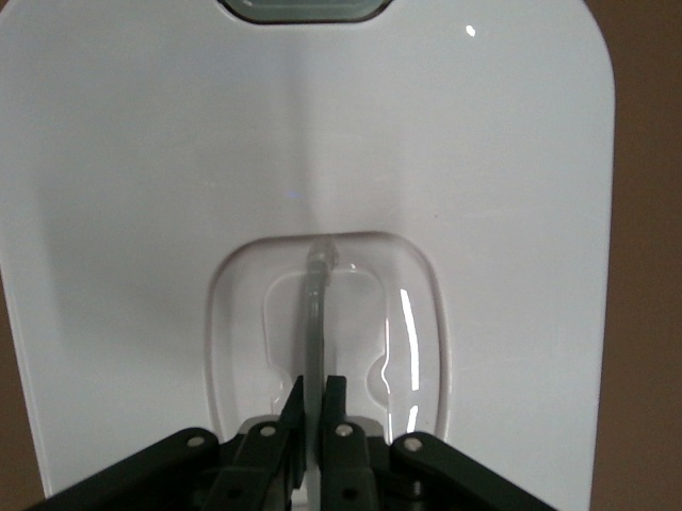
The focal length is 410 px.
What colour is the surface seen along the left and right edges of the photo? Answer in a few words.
Plain brown
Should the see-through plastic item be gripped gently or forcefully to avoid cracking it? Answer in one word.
Gently
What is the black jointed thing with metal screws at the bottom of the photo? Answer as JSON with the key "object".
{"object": "gripper"}
Estimate the true distance between pixel (249,151) and the handle @ (315,309). Measure in centimeters. A rough figure will do.
6 cm
